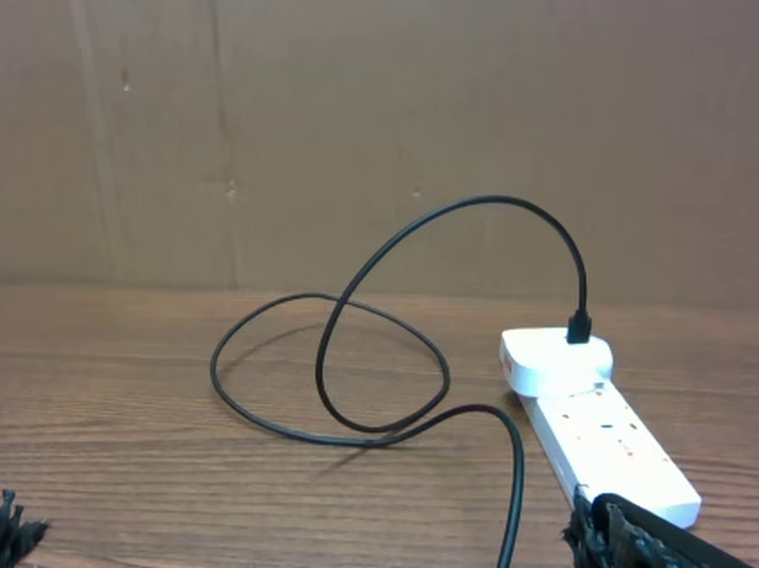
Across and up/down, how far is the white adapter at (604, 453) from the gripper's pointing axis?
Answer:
179 millimeters right, 151 millimeters down
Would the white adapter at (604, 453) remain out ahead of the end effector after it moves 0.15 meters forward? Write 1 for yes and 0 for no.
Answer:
1
